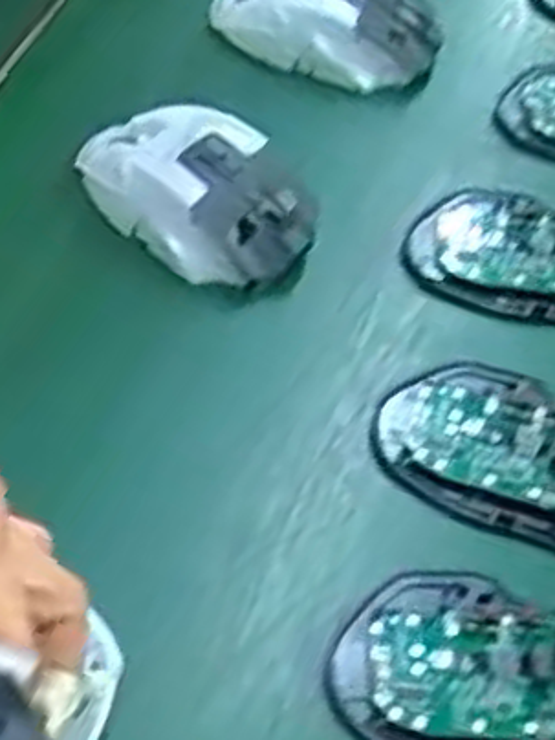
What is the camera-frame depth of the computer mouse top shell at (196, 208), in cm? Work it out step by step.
Opposite edges: (95, 133), (288, 273)
Actual size parallel to the image plane: about 10.4 cm
Size in the image = sqrt((288 - 95)^2 + (273 - 133)^2) = 238 px
Focal length: about 1300 px
Depth = focal length * actual size / size in the image = 1300 * 10.4 / 238 = 56.8 cm
